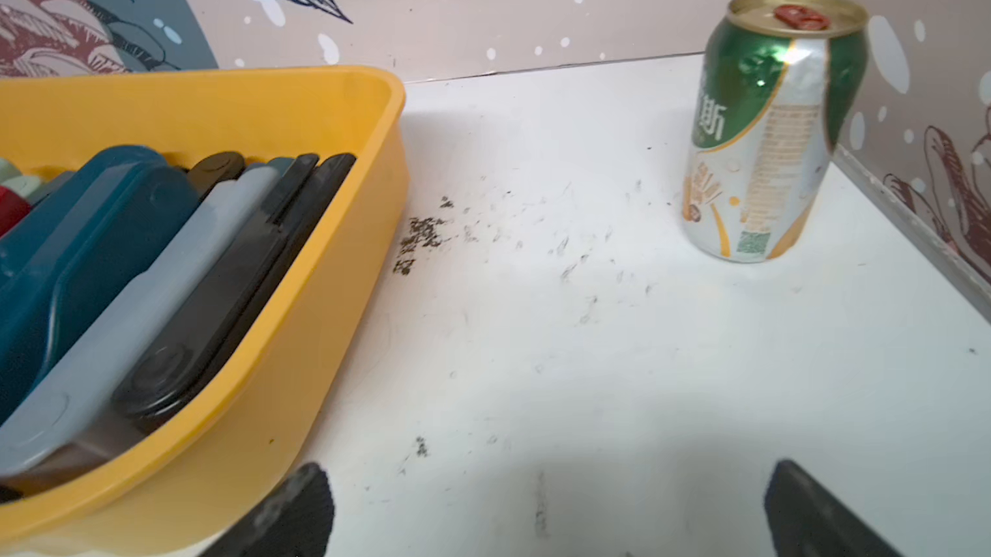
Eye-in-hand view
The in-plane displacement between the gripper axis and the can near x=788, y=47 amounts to nine centimetres to the right and seven centimetres up.
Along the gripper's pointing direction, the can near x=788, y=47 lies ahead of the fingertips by twelve centimetres.
